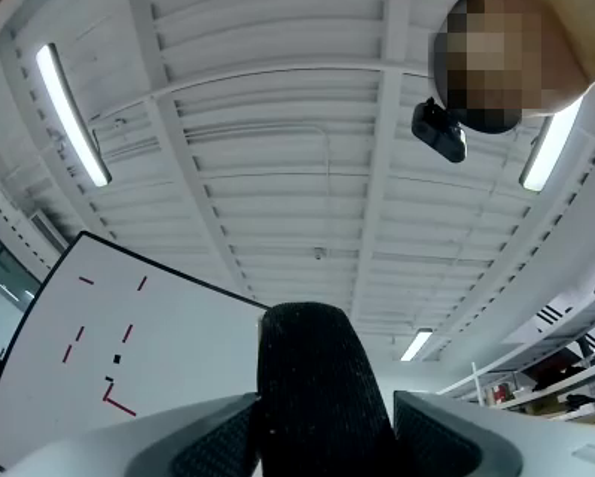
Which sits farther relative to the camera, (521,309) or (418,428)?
(521,309)

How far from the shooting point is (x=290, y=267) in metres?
2.73

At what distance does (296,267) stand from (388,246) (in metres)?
1.11

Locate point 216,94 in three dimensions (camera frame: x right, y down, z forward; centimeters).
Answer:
(-58.7, -105.2, 153.1)

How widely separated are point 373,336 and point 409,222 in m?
2.50

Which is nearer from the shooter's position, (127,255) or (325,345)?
(325,345)

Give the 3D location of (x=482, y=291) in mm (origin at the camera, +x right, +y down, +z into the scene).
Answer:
(2370, 587, 2271)

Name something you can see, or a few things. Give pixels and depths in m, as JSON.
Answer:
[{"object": "eraser", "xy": [318, 416], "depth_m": 0.083}, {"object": "whiteboard", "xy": [133, 355], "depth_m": 0.605}]

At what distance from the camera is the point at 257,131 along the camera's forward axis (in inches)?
66.46

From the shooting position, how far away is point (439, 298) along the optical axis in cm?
270.9

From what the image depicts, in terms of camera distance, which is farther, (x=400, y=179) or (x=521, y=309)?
(x=521, y=309)

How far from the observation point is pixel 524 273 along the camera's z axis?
2013 millimetres

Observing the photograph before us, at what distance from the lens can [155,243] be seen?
9.029 feet

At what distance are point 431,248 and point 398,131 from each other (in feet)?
4.21

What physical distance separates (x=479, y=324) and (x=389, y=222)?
276.4cm

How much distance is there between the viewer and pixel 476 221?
1.81m

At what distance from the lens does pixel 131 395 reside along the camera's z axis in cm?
52.1

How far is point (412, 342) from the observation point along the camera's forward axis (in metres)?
2.77
